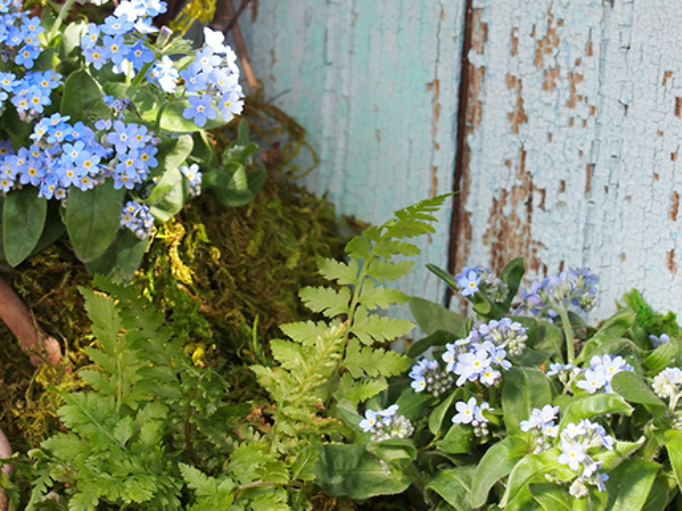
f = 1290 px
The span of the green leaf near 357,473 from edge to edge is 2.0 cm.
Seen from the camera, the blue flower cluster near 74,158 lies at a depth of 48.0 cm.
